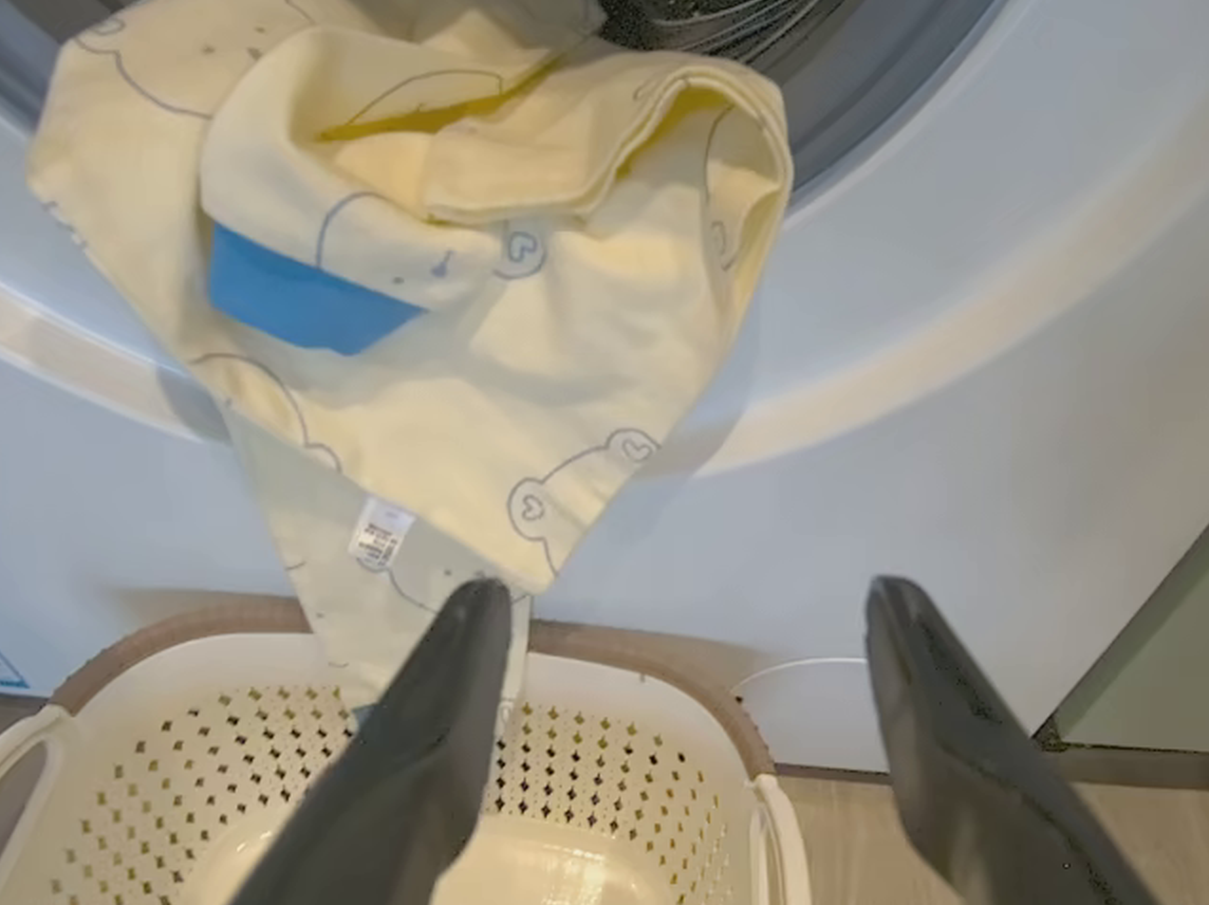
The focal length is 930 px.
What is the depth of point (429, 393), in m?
0.296
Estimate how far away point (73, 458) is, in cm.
34.2
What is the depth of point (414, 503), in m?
0.318
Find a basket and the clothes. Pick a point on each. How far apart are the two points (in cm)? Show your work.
Basket: at (86, 890), depth ≈ 38.0 cm
Clothes: at (467, 321), depth ≈ 28.3 cm
Offset across the image ≈ 28.8 cm
Depth offset = 38.0 − 28.3 = 9.7 cm
Straight-line distance = √(offset across the image² + depth offset²) = √(28.8² + 9.7²) = 30.4 cm
